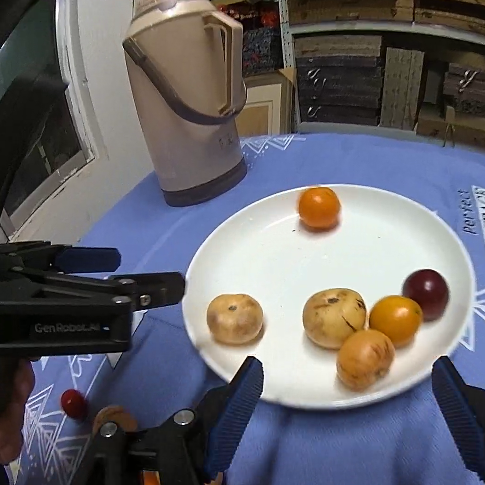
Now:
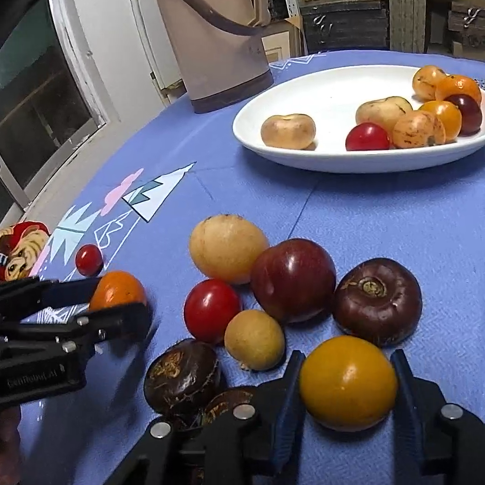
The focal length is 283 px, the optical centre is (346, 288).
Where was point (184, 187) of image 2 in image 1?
[144, 336]
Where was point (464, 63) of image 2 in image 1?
[453, 157]
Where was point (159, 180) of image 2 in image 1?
hidden
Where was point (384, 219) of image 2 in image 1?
[320, 444]
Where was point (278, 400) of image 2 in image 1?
on the gripper
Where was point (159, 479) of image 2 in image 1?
on the gripper
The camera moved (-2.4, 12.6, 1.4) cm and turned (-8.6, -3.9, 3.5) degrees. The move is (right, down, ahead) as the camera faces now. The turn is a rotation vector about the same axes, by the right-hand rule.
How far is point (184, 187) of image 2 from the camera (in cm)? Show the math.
Match in image 1: (144, 336)
Lens distortion: too large to triangulate
Depth: about 23.6 cm
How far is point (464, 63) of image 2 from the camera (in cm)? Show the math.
Match in image 1: (453, 157)
Lens distortion: too large to triangulate
Depth: about 38.8 cm
